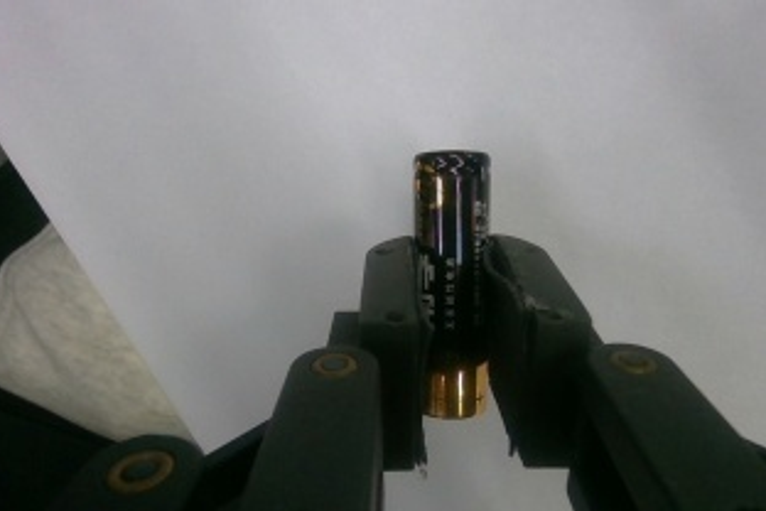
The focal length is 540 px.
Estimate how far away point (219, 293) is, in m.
0.133
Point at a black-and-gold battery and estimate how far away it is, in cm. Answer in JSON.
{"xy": [450, 185], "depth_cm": 9.3}
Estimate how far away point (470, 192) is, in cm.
9.3
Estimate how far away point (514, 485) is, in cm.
13.1
